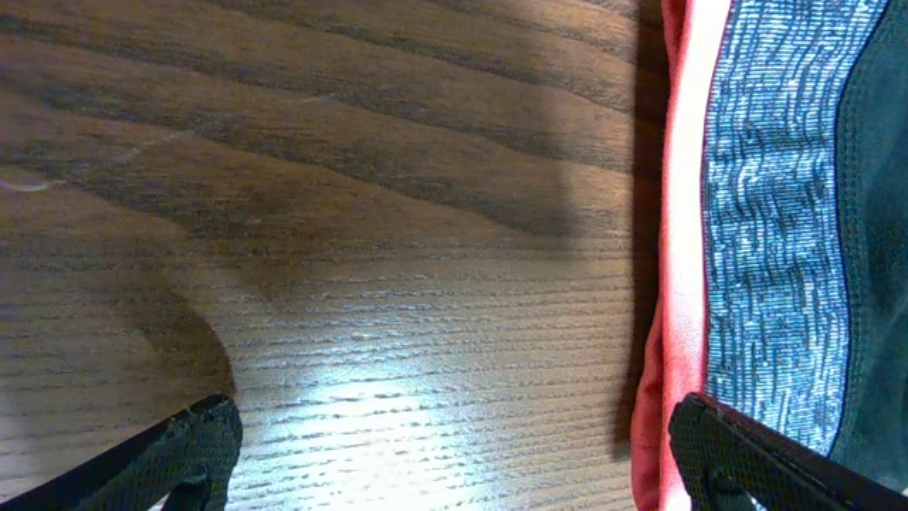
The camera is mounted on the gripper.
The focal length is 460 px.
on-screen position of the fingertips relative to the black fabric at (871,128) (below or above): below
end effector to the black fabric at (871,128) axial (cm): 7.5
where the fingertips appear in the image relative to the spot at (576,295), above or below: below
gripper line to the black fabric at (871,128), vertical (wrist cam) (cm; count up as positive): 4.5
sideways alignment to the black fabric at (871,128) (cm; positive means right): 12.9
